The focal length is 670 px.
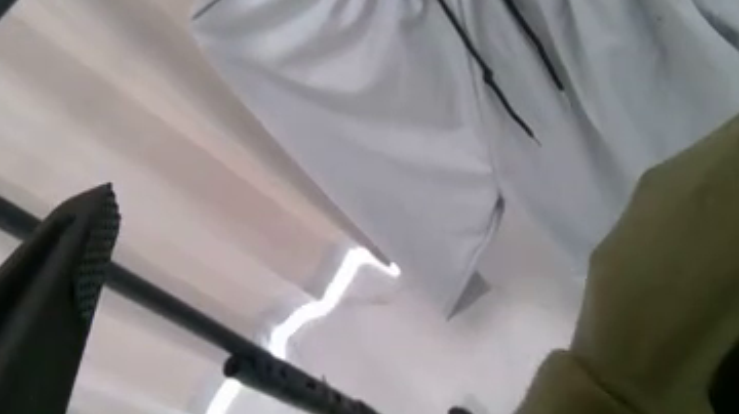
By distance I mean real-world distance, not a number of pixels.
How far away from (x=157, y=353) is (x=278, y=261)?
33.3 cm

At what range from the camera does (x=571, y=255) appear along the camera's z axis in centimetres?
83.5

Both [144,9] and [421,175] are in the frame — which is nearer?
[421,175]

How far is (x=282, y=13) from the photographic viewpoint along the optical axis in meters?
0.568

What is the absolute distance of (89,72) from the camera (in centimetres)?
105.0

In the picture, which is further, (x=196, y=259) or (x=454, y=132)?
(x=196, y=259)

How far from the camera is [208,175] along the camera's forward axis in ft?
4.217

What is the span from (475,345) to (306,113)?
828 millimetres

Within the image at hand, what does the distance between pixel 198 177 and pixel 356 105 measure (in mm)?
696

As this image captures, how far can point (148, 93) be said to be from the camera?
1125 mm

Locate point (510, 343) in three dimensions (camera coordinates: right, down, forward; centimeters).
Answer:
(27.5, 26.9, 133.6)

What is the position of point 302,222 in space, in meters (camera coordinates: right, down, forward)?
(-0.148, 0.035, 1.487)

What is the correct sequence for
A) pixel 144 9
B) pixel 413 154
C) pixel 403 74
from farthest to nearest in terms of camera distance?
pixel 144 9, pixel 413 154, pixel 403 74

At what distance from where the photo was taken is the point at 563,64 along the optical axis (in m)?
0.543

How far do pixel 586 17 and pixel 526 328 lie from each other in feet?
3.064

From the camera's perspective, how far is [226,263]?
143.7 cm

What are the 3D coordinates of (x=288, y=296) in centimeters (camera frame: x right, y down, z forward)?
(-19.5, 21.5, 160.2)

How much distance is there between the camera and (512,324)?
135.4 cm

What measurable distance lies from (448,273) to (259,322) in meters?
0.818

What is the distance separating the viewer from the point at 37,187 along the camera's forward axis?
1.109m

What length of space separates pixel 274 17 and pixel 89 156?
69.0 centimetres

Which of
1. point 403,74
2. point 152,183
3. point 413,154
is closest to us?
point 403,74
